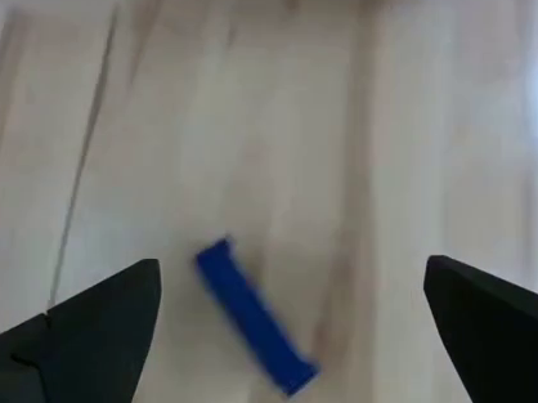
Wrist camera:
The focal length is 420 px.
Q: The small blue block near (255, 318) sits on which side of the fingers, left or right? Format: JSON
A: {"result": "left"}
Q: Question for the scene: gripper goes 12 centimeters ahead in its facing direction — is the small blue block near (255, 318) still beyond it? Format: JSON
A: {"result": false}
